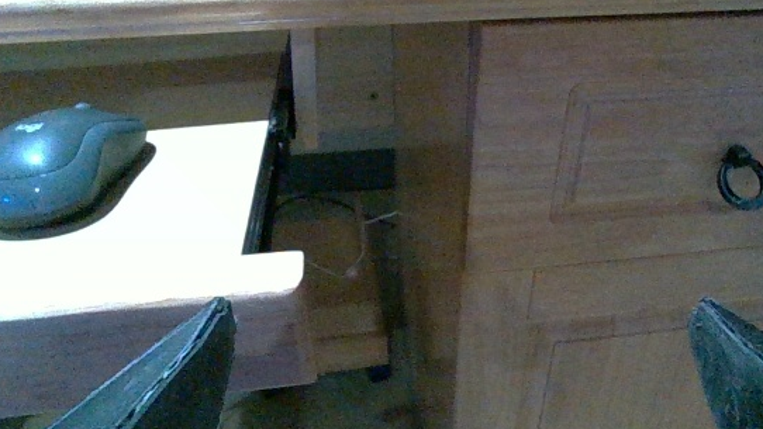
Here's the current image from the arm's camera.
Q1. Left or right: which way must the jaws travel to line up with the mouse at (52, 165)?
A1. Pretty sure it's left.

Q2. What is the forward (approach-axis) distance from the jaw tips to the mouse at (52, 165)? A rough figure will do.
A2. Roughly 14 centimeters.

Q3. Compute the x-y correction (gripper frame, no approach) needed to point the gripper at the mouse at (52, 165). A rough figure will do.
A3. Move the gripper 16 centimeters to the left and 4 centimeters down.

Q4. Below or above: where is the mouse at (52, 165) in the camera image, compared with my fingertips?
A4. The mouse at (52, 165) appears above the fingertips in the camera image.

